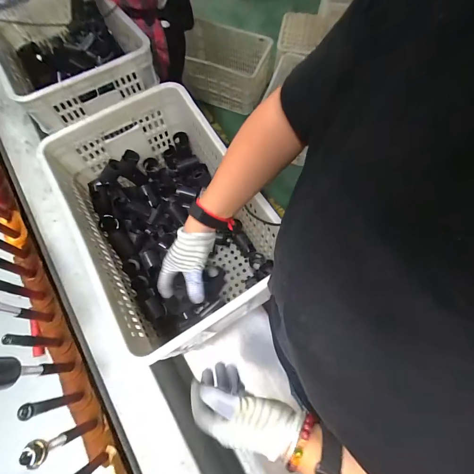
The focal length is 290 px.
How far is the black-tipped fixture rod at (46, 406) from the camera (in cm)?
44.0
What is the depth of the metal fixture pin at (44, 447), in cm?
40.8
